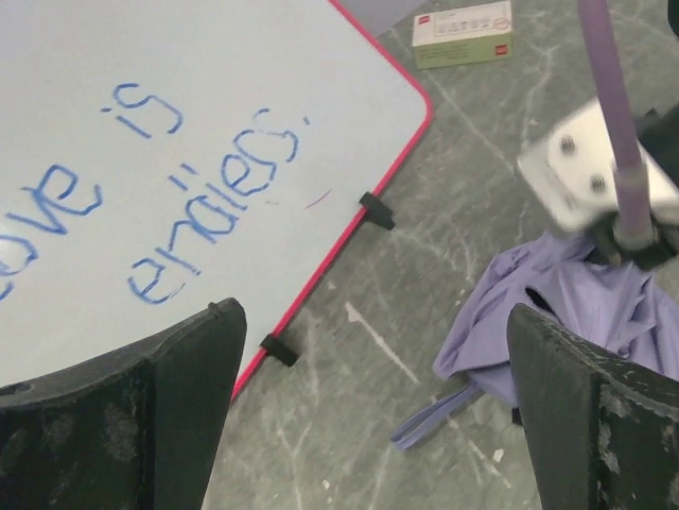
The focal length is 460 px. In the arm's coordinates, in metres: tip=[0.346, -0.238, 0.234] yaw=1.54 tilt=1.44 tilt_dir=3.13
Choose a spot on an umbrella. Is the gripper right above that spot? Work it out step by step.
Umbrella: at (592, 309)
Spot straight below the gripper: (450, 439)
Offset right in the image ≈ 0.100 m
Offset up in the image ≈ 0.059 m
Image right, in the arm's axes = (cos(yaw), sin(yaw)) = (cos(1.54), sin(1.54)) = (0.031, 1.000)
Image up, in the arm's axes = (-sin(yaw), cos(yaw)) = (-1.000, 0.031)
Move = offset right × image right + offset up × image up = 0.100 × (0.031, 1.000) + 0.059 × (-1.000, 0.031) = (-0.056, 0.102) m
New position = tip + move = (0.346, -0.238) + (-0.056, 0.102) = (0.290, -0.136) m
Length of the move = √((-0.056)² + 0.102²) = 0.116 m
Lined up (within 0.02 m)? 0.116 ≥ 0.02, so no
